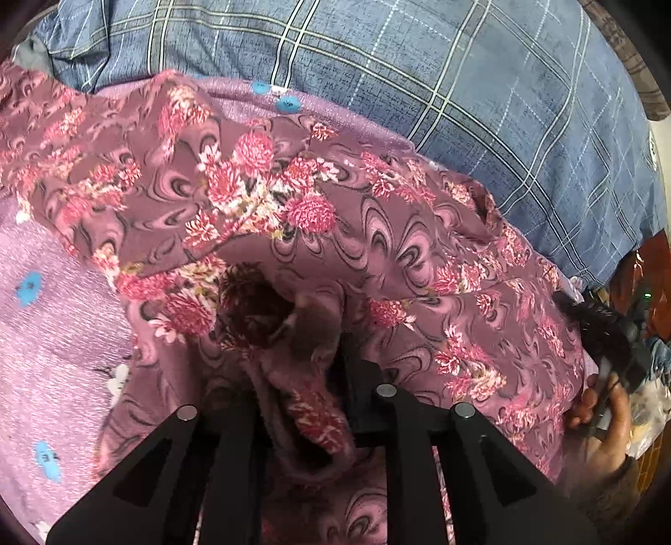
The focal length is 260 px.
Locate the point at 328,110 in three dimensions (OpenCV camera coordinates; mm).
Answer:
(1, -152, 200)

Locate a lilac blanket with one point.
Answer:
(54, 335)

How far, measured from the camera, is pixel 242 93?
171 mm

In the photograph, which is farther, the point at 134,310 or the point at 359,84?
the point at 359,84

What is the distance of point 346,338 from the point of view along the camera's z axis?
10.1 centimetres

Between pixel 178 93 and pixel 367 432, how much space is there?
0.217m

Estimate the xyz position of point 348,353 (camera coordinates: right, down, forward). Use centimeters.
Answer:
(0.8, 2.9, 9.5)

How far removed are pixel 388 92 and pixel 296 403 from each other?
25.9 centimetres

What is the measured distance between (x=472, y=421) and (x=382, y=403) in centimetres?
3.1

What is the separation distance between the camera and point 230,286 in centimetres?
10.6

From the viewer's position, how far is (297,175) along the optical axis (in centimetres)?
13.1

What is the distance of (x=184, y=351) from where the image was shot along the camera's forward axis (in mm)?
88

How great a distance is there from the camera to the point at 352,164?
155mm

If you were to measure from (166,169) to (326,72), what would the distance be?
6.72 inches

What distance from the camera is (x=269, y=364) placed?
0.084 metres

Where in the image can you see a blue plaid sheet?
(461,75)

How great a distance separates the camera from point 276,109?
0.186m

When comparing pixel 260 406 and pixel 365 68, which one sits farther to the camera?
pixel 365 68

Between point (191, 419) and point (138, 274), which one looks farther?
point (138, 274)
